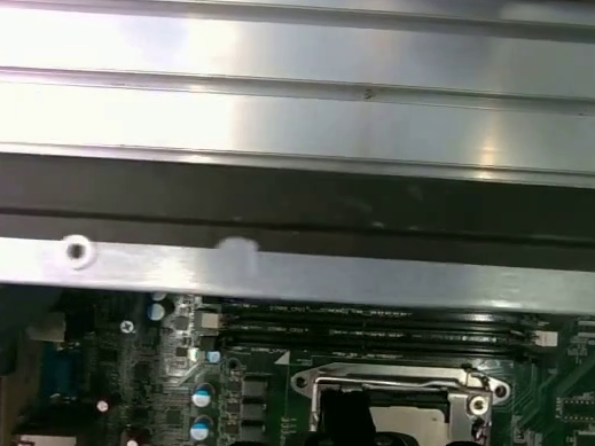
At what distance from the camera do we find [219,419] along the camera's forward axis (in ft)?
0.687

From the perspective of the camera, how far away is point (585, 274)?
64mm

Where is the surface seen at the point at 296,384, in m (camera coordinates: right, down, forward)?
(0.000, 0.075, 0.210)

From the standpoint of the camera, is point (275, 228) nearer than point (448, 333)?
Yes

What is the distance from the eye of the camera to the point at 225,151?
245 millimetres

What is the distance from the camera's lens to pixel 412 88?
245mm

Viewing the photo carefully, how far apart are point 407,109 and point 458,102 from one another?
0.091 ft

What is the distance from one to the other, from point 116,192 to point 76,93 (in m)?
0.213

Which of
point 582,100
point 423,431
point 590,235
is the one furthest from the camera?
point 582,100

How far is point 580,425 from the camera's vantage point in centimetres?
20.6

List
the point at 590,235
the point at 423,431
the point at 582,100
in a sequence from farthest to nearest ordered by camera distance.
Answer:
1. the point at 582,100
2. the point at 423,431
3. the point at 590,235

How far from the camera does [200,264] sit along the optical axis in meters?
0.065

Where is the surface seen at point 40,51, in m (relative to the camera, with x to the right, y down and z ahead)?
(-0.135, -0.090, 0.245)

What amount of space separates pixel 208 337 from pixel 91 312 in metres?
0.060

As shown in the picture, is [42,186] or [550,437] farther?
[550,437]

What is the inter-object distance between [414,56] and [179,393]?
0.209 meters

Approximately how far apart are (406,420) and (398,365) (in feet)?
0.079

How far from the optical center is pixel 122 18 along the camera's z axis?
9.74 inches

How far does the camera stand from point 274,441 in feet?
0.684

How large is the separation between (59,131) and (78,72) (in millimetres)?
33

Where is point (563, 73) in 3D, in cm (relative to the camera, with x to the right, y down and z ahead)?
(14.5, -8.1, 24.3)

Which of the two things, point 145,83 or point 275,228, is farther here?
point 145,83

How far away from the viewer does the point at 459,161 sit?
0.799 ft
